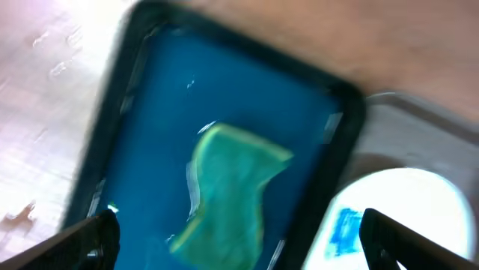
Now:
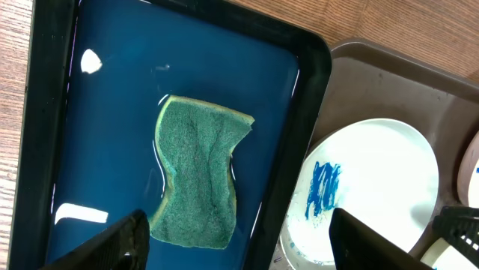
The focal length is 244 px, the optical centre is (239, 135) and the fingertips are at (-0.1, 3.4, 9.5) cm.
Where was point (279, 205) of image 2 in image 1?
[304, 242]
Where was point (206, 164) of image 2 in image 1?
[239, 193]
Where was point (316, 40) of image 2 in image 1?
[352, 90]
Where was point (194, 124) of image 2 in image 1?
[234, 154]
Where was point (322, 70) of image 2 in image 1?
[356, 118]
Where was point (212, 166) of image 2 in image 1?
[244, 196]
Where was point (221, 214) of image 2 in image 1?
[246, 245]
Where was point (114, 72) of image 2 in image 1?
[169, 96]
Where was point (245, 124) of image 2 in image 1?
[280, 161]
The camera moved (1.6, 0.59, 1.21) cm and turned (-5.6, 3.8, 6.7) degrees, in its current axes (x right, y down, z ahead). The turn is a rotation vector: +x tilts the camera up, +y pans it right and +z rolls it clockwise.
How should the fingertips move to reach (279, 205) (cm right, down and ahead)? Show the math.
Match in image 1: (304, 242)
Lens distortion: small
With the camera's turn undone = (304, 242) rotated by (5.6, -3.8, -6.7) degrees = (295, 206)
Parallax in x = 295 − 279 = 16 px
Pixels from centre = 295 − 239 = 56 px
Depth = (focal length × move right − pixels from centre × move ahead) ÷ parallax = (244 × 1.6 − 56 × 1.21) ÷ 16 = (390.4 − 67.76) ÷ 16 = 322.64 ÷ 16 = 20.2 cm
Right of the camera = (x − centre x) × depth ÷ focal length = (279 − 239) × 20.2 ÷ 244 = 3.3 cm
Down from the camera = (y − centre y) × depth ÷ focal length = (205 − 135) × 20.2 ÷ 244 = 5.8 cm
From the fingertips = (right, down, depth) − fingertips = (3.3, 5.8, 20.2) − (-0.1, 3.4, 9.5) = (3.4, 2.4, 10.7) cm
If I closed now, would that point be between the fingertips? no
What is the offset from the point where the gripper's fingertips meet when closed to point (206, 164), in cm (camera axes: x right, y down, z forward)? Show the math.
Match in image 1: (239, 193)
Lens distortion: small
With the camera's turn undone = (239, 193) rotated by (5.6, -3.8, -6.7) degrees = (228, 169)
Parallax in x = 228 − 206 = 22 px
Pixels from centre = 228 − 239 = -11 px
Depth = (focal length × move right − pixels from centre × move ahead) ÷ parallax = (244 × 1.6 − (-11) × 1.21) ÷ 22 = (390.4 − (-13.31)) ÷ 22 = 403.71 ÷ 22 = 18.4 cm
Right of the camera = (x − centre x) × depth ÷ focal length = (206 − 239) × 18.4 ÷ 244 = -2.5 cm
Down from the camera = (y − centre y) × depth ÷ focal length = (164 − 135) × 18.4 ÷ 244 = 2.2 cm
From the fingertips = (right, down, depth) − fingertips = (-2.5, 2.2, 18.4) − (-0.1, 3.4, 9.5) = (-2.4, -1.2, 8.9) cm
If I closed now, would that point be between the fingertips? no
